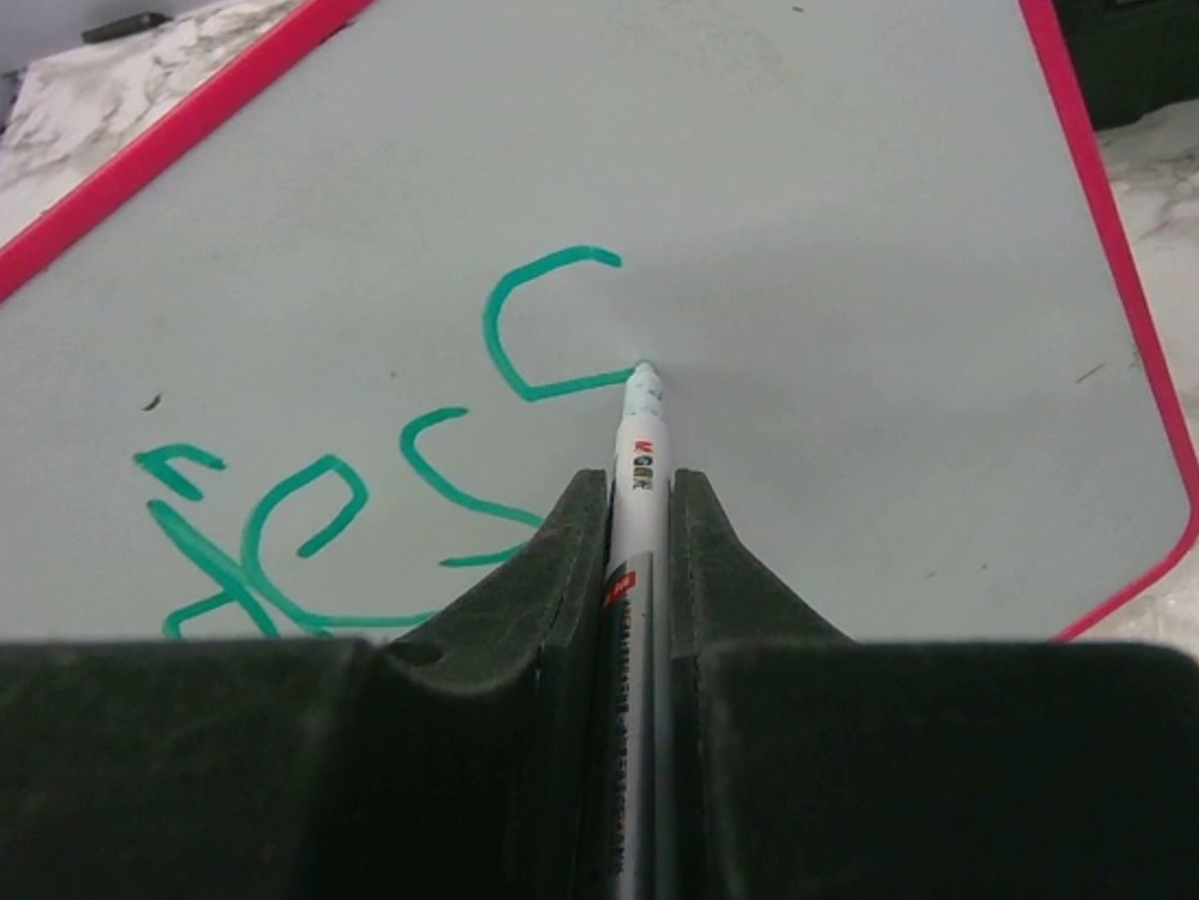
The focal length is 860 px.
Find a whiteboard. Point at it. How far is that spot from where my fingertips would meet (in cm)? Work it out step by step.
Where the fingertips would meet: at (648, 494), depth ≈ 14.9 cm
Whiteboard: at (713, 114), depth ≈ 15.8 cm
Ahead = object depth − fingertip depth = 15.8 − 14.9 = 0.9 cm
Right of the fingertips ≈ 1.2 cm
Down from the fingertips ≈ -6.9 cm
Distance = √(ahead² + right² + down²) = √(0.9² + 1.2² + (-6.9)²) = 7.1 cm
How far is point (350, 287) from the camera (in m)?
0.156
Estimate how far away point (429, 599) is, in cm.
19.5
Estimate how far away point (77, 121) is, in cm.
63.4
